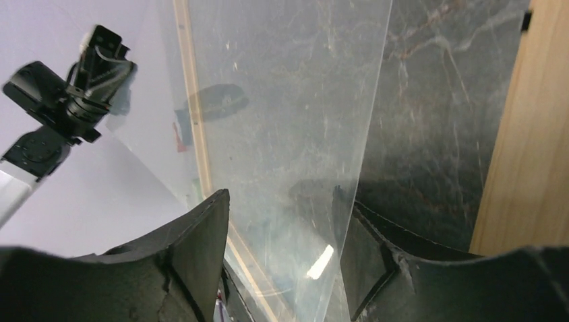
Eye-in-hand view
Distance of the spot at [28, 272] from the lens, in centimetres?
3.6 cm
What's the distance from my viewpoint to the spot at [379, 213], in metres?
0.131 m
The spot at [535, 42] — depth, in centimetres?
6.8 cm
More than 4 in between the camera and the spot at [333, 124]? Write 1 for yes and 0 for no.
1
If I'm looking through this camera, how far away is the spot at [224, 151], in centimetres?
35.6 cm
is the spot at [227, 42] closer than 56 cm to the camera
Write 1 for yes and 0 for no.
1
